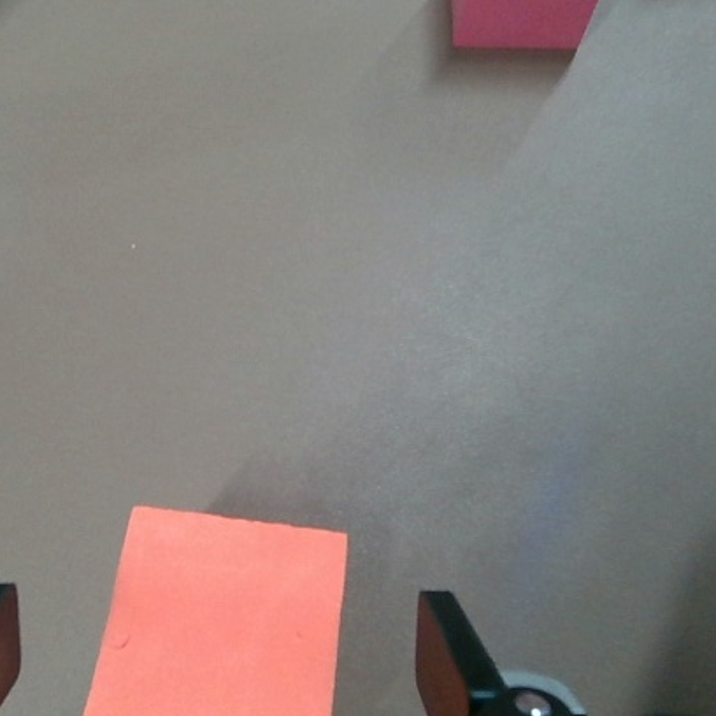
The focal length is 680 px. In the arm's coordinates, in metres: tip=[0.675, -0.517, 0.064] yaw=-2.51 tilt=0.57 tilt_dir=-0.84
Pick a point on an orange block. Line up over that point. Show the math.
Orange block: pixel (218, 653)
Going straight down, the gripper lands at: (222, 628)
Offset right in the image ≈ -0.001 m
Offset up in the image ≈ -0.006 m
Image right, in the arm's axes = (cos(yaw), sin(yaw)) = (cos(-2.51), sin(-2.51)) = (-0.807, -0.590)
Image up, in the arm's axes = (-sin(yaw), cos(yaw)) = (0.590, -0.807)
Move = offset right × image right + offset up × image up = -0.001 × (-0.807, -0.590) + (-0.006) × (0.590, -0.807) = (-0.003, 0.005) m
New position = tip + move = (0.675, -0.517) + (-0.003, 0.005) = (0.672, -0.512) m
Distance to move = √((-0.003)² + 0.005²) = 0.006 m
Already lined up (within 0.02 m)? 0.006 < 0.02, so yes
